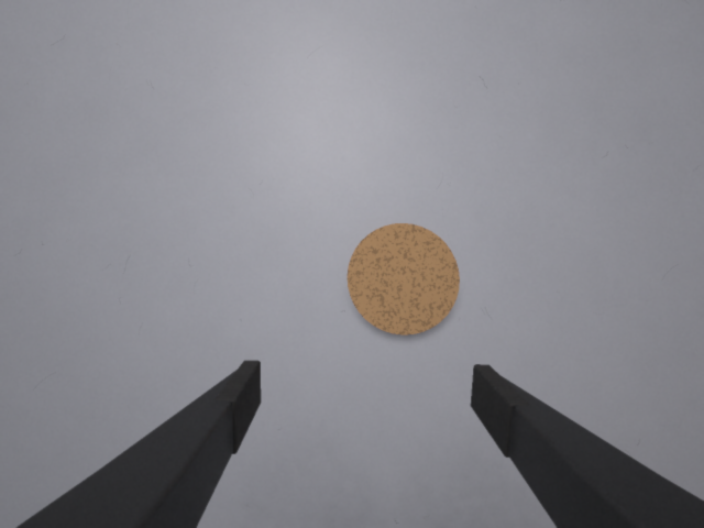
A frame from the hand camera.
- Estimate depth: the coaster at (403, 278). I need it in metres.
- That's 0.235 m.
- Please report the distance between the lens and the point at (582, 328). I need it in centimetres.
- About 23.2 cm.
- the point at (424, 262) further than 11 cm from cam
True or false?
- true
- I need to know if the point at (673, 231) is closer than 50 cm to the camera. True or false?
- true
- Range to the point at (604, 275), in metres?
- The camera is 0.238 m from the point at (604, 275).
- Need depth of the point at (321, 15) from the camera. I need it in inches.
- 11.0 in from the camera.
